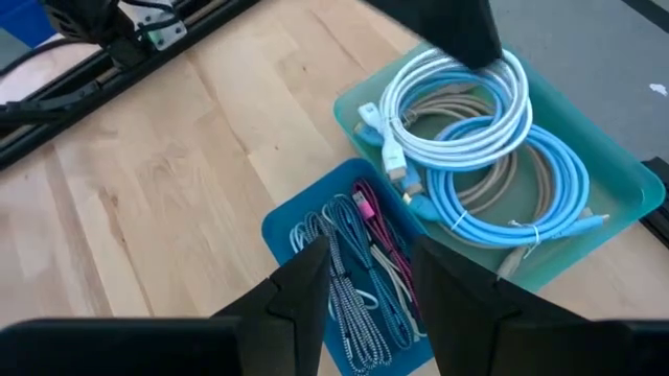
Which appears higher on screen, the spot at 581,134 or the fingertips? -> In the photo, the spot at 581,134 appears higher than the fingertips.
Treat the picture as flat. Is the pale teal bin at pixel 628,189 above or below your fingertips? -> The pale teal bin at pixel 628,189 appears above the fingertips in the picture.
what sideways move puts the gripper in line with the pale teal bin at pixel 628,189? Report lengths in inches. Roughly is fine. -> From here, 10 inches to the right.
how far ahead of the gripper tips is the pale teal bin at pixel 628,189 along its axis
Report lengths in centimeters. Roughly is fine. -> Around 19 centimeters to go.
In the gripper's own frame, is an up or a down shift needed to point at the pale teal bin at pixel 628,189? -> It's down.
